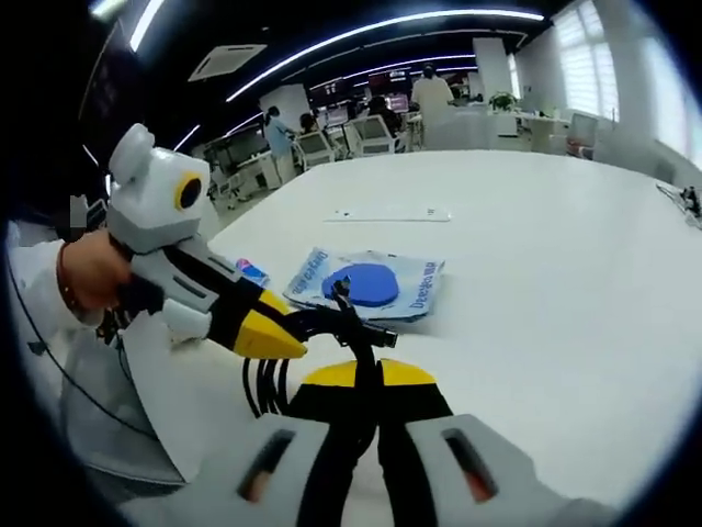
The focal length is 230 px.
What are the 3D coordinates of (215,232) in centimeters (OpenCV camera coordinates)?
(-135.3, -22.4, 180.4)

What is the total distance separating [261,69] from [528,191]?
199.43 inches

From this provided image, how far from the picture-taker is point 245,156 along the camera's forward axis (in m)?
4.85

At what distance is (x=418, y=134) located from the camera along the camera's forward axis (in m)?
2.78

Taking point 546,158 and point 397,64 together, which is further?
point 397,64

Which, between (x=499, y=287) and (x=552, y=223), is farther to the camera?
(x=552, y=223)

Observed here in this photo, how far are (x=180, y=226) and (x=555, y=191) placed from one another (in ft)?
2.27

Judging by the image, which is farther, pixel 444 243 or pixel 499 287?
pixel 444 243

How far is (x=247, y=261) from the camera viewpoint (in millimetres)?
465

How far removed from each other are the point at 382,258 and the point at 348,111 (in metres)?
3.47

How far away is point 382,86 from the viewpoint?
2601 millimetres

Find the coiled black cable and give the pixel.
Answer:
[318,331]

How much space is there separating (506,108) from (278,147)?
3486 millimetres

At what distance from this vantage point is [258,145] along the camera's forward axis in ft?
16.02

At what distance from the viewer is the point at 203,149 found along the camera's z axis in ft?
13.66

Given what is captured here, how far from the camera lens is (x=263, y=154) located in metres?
3.85

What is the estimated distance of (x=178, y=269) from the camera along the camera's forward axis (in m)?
0.12

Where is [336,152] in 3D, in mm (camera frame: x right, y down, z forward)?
(-355, -1400, 2860)
